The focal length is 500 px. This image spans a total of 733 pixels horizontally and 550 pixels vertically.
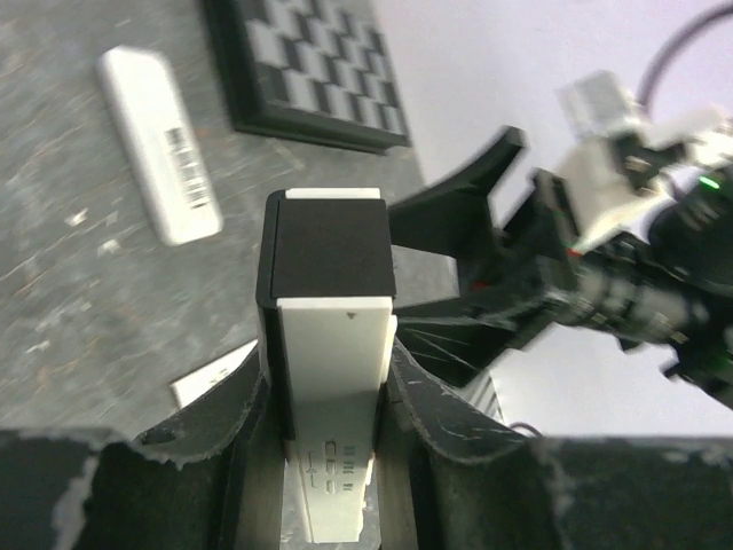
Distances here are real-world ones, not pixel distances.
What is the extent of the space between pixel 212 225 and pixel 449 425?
295 millimetres

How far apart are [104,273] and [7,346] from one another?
68 mm

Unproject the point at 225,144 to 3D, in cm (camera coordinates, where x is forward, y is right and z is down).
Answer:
(40.2, -11.7, -10.7)

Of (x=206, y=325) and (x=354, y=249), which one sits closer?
(x=354, y=249)

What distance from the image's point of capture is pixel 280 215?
0.09m

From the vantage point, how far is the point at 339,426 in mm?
113

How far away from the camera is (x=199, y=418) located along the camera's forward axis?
0.08m

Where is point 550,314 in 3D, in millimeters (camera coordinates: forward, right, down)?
(236, 85, 19)

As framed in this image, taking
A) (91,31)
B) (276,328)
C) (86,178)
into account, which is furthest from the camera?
(91,31)

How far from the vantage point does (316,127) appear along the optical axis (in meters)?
0.47

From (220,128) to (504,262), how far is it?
0.25 meters

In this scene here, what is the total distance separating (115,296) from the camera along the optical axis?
0.29 metres

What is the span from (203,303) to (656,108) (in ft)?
2.17

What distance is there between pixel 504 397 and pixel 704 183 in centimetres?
67.7

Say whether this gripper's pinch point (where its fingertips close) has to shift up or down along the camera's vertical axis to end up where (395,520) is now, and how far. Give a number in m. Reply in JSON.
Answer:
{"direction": "down", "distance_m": 0.025}

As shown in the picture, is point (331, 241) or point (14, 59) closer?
point (331, 241)

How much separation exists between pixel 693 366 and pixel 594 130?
173 mm

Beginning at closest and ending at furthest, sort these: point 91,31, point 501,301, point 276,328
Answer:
point 276,328
point 501,301
point 91,31

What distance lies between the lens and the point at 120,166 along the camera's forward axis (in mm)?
310

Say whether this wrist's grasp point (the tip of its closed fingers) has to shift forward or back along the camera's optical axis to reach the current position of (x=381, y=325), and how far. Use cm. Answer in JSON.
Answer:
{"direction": "back", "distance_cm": 6.1}

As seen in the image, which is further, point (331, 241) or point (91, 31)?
point (91, 31)

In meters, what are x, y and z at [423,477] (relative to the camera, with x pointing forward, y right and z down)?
(0.061, 0.007, 0.025)

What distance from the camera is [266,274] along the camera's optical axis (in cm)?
8.6

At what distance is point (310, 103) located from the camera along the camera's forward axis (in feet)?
1.52

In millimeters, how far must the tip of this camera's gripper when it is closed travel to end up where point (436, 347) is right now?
142

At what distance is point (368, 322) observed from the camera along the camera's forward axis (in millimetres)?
87

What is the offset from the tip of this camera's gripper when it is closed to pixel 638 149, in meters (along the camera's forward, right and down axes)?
(0.073, 0.129, -0.074)
